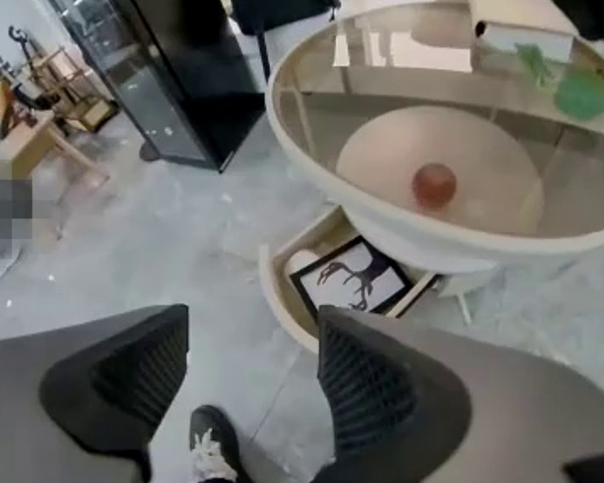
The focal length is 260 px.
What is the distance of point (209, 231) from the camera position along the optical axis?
86.7 centimetres

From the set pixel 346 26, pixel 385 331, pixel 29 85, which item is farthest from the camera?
pixel 29 85

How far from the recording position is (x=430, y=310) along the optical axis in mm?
615

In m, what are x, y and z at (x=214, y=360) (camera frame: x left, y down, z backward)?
(0.220, 0.327, -0.660)

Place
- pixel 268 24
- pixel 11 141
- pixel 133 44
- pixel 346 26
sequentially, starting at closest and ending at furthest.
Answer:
pixel 346 26 < pixel 133 44 < pixel 268 24 < pixel 11 141

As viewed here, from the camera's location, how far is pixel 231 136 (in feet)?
3.237

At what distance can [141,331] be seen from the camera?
0.231ft

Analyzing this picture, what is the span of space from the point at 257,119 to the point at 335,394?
4.046 ft

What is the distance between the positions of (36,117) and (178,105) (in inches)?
40.30

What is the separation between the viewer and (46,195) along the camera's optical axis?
1.292m

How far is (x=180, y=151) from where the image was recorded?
97.2 cm

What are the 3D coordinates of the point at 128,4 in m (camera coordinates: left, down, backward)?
(0.453, -0.630, -0.399)

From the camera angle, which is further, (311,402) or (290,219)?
(290,219)

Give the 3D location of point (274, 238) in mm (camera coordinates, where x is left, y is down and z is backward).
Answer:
(86, -9, -807)

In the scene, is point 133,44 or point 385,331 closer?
point 385,331

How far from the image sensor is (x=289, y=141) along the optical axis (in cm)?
29.6

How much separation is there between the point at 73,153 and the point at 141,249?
0.769 metres

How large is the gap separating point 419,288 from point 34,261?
1.732 metres

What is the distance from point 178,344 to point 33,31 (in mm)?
3320

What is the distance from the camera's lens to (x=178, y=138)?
2.875ft

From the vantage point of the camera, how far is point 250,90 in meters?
1.015

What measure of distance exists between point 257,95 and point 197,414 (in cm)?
122.7

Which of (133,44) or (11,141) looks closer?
(133,44)
